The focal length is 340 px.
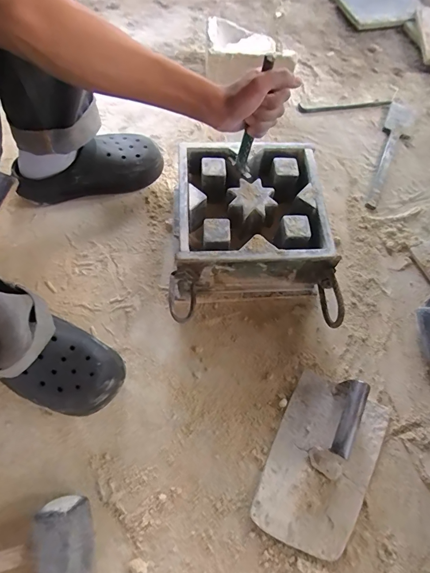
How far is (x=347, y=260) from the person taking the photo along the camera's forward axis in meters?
0.648

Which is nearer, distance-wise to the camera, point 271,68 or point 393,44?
point 271,68

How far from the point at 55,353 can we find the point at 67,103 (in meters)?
0.361

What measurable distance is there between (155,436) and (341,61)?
1.001 m

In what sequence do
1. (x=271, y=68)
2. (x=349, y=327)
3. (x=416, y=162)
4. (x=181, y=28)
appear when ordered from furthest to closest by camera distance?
(x=181, y=28) → (x=416, y=162) → (x=349, y=327) → (x=271, y=68)

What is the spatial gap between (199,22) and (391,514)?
1.172 m

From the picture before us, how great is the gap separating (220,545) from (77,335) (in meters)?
0.349

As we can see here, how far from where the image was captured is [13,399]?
518 mm

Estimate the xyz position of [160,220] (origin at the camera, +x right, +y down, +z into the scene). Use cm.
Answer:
(-10.4, -12.7, 66.1)

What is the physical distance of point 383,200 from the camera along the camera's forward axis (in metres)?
0.714

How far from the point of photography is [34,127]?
513 millimetres

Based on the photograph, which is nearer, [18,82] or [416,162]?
[18,82]

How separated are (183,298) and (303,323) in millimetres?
211

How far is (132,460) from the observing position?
503 mm

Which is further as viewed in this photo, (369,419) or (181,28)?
(181,28)

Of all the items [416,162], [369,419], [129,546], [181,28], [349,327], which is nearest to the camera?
[129,546]

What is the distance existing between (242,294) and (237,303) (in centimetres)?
1.9

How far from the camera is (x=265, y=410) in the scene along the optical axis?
1.728ft

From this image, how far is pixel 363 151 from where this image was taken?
0.767 m

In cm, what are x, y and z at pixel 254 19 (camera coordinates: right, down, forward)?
(10.8, -72.9, 93.7)

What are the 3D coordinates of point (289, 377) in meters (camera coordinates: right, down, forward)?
(0.120, 0.146, 0.548)

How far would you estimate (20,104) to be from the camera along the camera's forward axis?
19.35 inches

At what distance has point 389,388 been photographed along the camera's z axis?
54.9 cm
